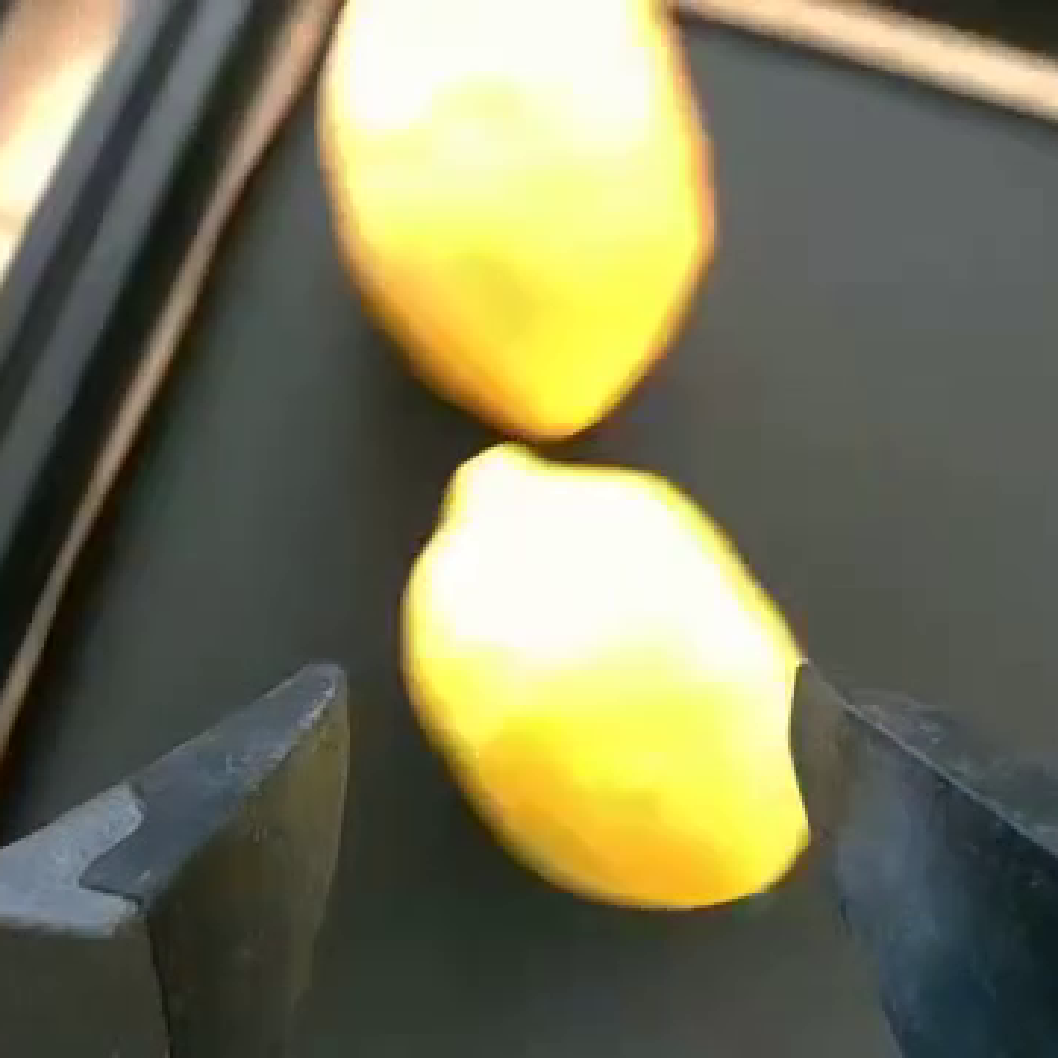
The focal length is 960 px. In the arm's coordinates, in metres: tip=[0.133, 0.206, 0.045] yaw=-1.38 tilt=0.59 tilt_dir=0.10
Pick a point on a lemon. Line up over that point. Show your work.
Lemon: at (603, 715)
Where the gripper would land: (560, 711)
Gap right in the picture ≈ 0.006 m
Gap up in the picture ≈ 0.000 m
Picture right, in the arm's axes = (cos(yaw), sin(yaw)) = (cos(-1.38), sin(-1.38)) = (0.190, -0.982)
Picture up, in the arm's axes = (-sin(yaw), cos(yaw)) = (0.982, 0.190)
Move = gap right × picture right + gap up × picture up = 0.006 × (0.190, -0.982) + 0.000 × (0.982, 0.190) = (0.001, -0.006) m
New position = tip + move = (0.133, 0.206) + (0.001, -0.006) = (0.134, 0.200) m
Distance to move = √(0.001² + (-0.006)²) = 0.006 m
Lined up before moving (within 0.02 m)? 0.006 < 0.02, so yes
